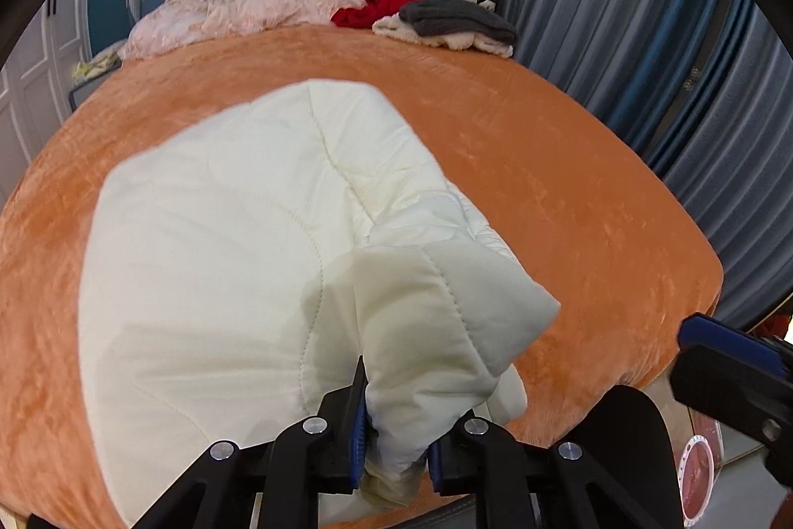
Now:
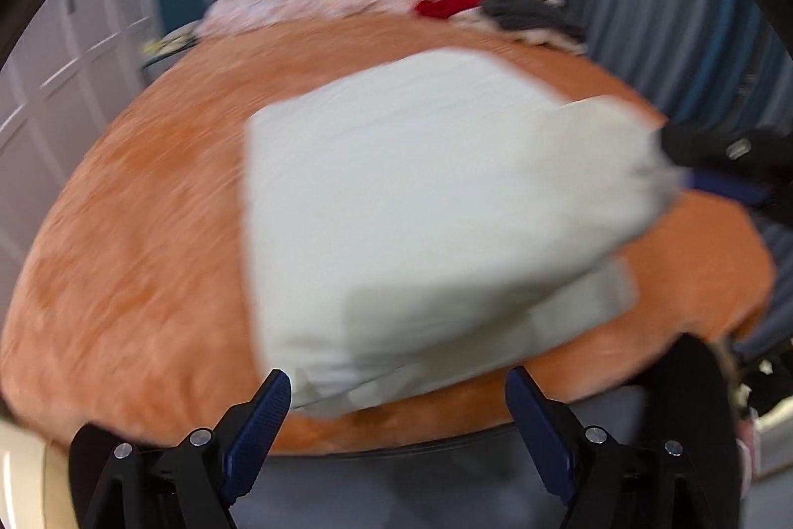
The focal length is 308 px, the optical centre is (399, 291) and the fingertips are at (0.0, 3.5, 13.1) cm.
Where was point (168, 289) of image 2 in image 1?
[56, 394]
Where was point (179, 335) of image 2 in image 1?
[70, 445]
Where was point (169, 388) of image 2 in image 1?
[75, 495]
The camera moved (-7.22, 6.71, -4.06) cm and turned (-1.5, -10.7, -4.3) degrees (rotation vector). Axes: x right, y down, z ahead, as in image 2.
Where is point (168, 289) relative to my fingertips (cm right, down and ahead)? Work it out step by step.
Match in image 1: (56, 394)
Lens distortion: too large to triangulate
Depth by eye ≈ 22.2 cm
Right of the camera ≈ -21.0 cm
Down from the camera ≈ -0.2 cm
Offset = (right, down, depth) - fingertips = (-21.0, -0.2, 22.2) - (0.0, 3.5, 13.1) = (-21.0, -3.7, 9.1) cm
Between the fingers? no
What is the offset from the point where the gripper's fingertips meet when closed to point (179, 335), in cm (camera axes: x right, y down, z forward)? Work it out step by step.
Match in image 1: (70, 445)
Lens distortion: too large to triangulate
Depth by eye ≈ 20.1 cm
Right of the camera ≈ -17.9 cm
Down from the camera ≈ 3.5 cm
Offset = (right, down, depth) - fingertips = (-17.9, 3.5, 20.1) - (0.0, 3.5, 13.1) = (-17.9, 0.0, 7.0) cm
Between the fingers? no
